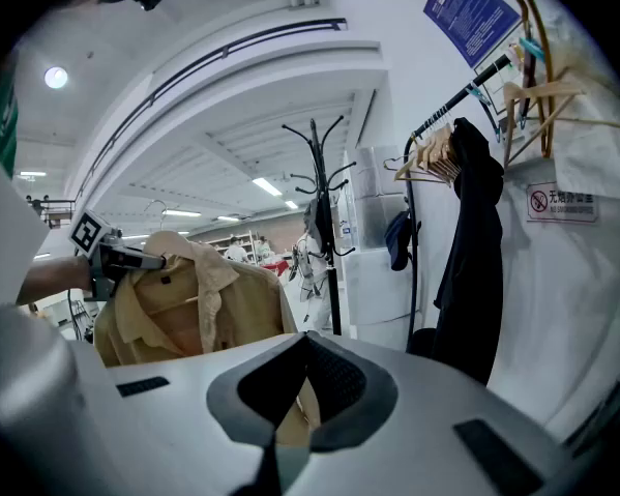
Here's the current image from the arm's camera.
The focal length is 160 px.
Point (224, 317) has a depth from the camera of 298 mm.
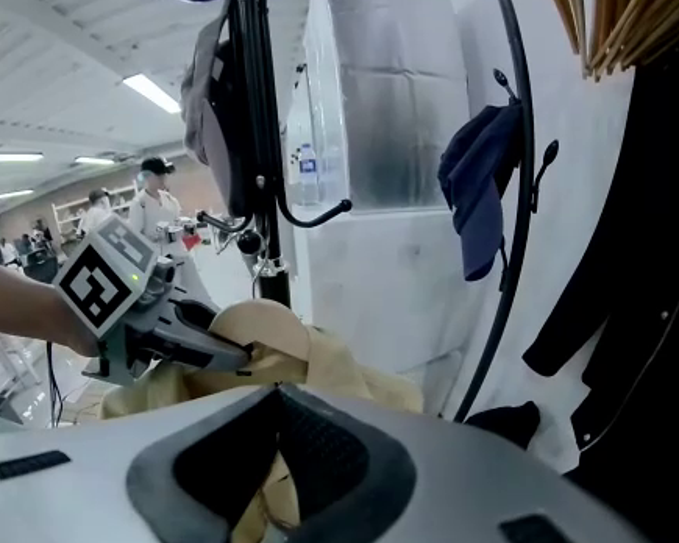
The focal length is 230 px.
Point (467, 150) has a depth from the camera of 340 mm.
